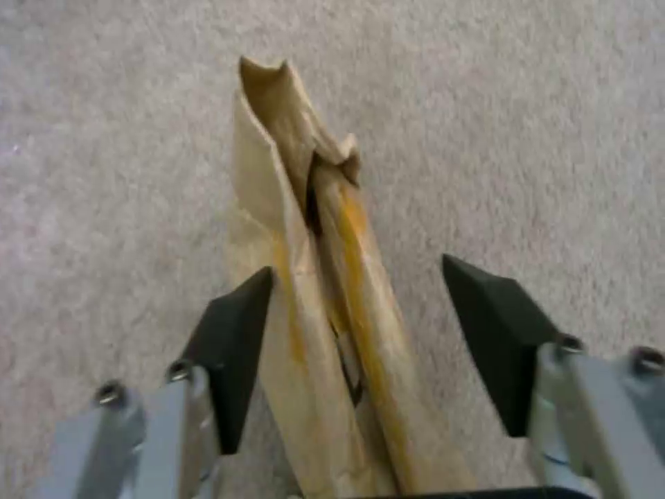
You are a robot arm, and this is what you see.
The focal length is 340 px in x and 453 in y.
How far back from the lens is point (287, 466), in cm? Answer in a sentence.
Relative to the camera, point (287, 466) sits at a depth of 14.7 cm.
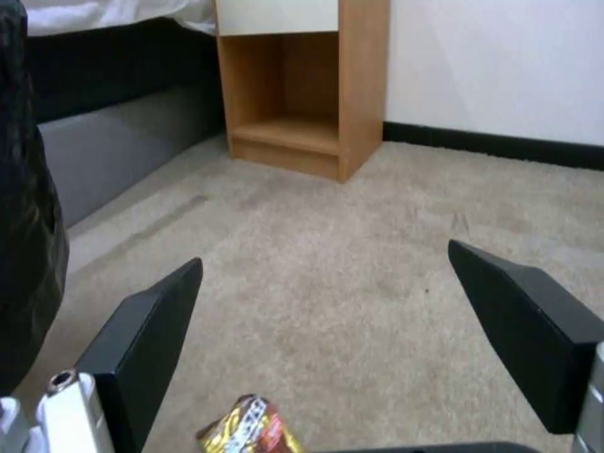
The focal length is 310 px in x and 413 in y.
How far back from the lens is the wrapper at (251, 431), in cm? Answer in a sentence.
Relative to the camera, the wrapper at (251, 431) sits at a depth of 32.4 cm.
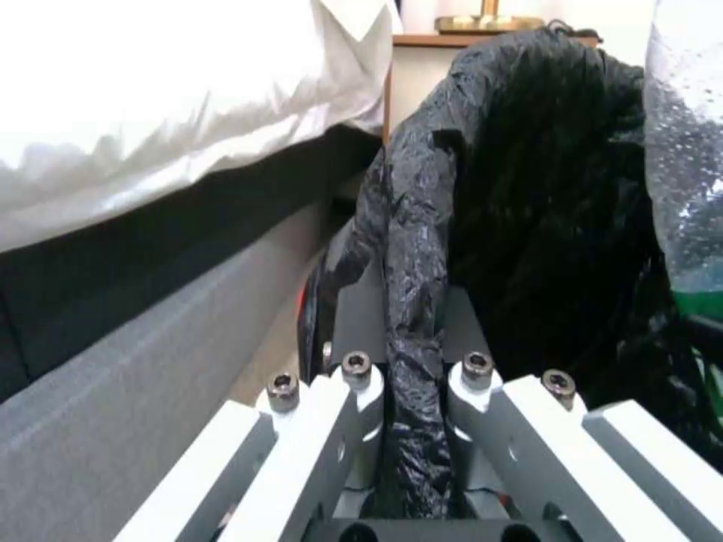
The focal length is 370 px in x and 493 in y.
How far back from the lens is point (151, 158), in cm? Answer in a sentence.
Relative to the camera, point (151, 158) sits at a depth of 36.7 cm.
